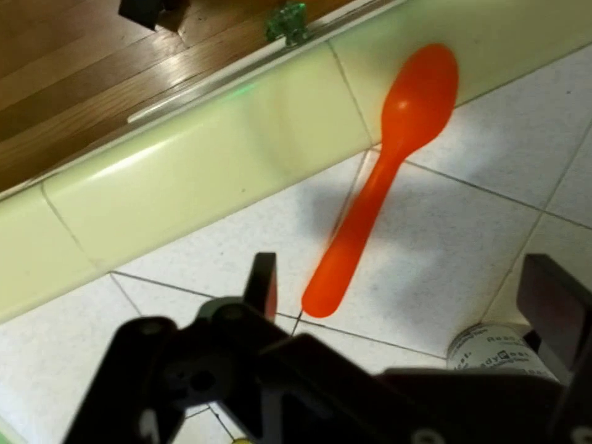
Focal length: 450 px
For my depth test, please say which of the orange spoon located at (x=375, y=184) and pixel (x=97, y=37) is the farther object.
Pixel (x=97, y=37)

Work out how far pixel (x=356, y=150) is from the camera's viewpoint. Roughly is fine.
226 mm

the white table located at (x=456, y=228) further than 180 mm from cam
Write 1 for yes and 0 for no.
1

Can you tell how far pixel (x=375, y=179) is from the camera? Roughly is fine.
234 mm

